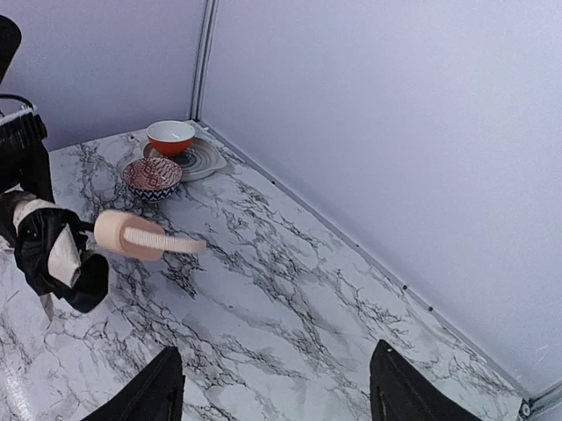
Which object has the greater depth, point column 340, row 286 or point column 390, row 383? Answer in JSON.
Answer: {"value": "point column 340, row 286"}
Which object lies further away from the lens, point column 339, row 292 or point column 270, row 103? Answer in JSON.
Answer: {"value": "point column 270, row 103"}
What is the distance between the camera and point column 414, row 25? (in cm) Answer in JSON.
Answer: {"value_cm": 41.0}
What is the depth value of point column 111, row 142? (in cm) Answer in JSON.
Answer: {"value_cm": 70.2}
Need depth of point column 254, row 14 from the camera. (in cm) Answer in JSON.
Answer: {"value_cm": 65.8}
